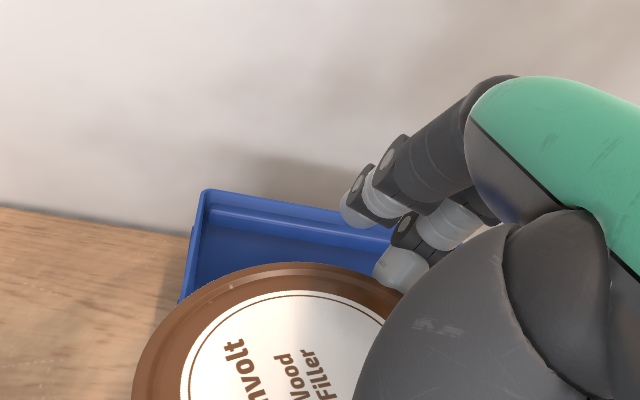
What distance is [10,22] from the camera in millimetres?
305

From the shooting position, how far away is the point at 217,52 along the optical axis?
31.7 cm

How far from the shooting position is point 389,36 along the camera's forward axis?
310mm

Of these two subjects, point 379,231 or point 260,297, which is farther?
point 379,231

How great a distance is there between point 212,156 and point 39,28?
115 mm

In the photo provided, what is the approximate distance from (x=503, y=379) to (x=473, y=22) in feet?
0.81

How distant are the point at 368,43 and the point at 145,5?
0.11 meters

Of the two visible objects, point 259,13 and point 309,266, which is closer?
point 309,266

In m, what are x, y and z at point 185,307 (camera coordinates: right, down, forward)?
(-0.051, 0.041, 0.233)

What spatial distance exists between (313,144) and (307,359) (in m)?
0.17

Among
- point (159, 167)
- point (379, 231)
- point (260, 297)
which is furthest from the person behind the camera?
point (159, 167)

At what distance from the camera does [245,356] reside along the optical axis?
8.60 inches

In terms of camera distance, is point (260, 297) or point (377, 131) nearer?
point (260, 297)

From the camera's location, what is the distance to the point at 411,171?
19.0cm

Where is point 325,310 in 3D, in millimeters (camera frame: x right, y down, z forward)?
(2, 43, 238)

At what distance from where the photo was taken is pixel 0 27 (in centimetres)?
30.7

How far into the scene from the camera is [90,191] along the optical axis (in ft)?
1.28

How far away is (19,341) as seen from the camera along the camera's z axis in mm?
336

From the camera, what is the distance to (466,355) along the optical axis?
0.311 ft

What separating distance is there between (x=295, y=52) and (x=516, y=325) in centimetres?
24.8

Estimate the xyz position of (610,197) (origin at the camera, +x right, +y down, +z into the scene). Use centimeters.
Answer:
(4.3, 0.0, 9.1)

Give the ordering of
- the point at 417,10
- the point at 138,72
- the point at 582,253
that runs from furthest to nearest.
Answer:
1. the point at 138,72
2. the point at 417,10
3. the point at 582,253

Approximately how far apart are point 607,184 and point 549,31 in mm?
241
